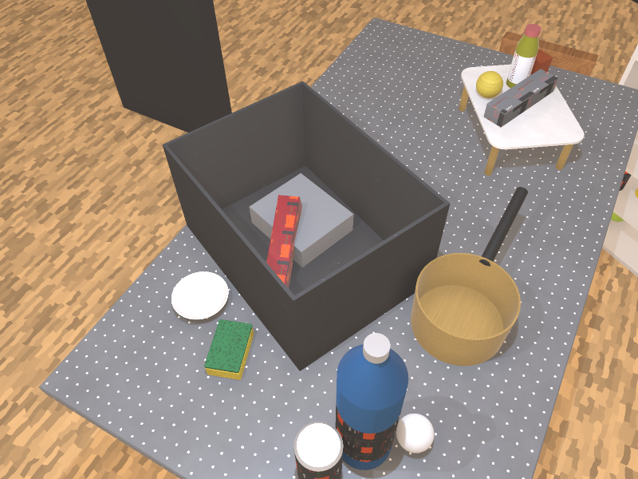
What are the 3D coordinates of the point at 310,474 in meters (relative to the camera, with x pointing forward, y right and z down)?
(0.746, -0.011, 0.312)

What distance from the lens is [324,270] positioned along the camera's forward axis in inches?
42.13

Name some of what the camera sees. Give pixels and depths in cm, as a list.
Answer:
- bottle [524, 56]: 118.7 cm
- box [520, 97]: 117.6 cm

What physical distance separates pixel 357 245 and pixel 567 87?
2.446 feet

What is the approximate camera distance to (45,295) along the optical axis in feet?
6.57

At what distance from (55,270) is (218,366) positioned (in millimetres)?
1413

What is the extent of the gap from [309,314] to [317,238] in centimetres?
25.2

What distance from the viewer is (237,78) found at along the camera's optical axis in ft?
9.15

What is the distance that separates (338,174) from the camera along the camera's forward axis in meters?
1.14

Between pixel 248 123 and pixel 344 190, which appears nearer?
pixel 248 123

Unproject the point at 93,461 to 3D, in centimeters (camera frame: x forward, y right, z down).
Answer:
(164.0, -65.8, 64.7)

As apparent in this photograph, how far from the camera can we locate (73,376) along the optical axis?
94.4 cm

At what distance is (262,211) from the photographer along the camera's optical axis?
1097mm

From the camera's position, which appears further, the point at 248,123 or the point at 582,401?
the point at 582,401

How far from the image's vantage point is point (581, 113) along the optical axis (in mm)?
1352

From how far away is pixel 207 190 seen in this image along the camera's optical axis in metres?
1.11

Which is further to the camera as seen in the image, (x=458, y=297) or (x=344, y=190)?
(x=344, y=190)

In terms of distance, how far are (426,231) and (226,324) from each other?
1.223ft
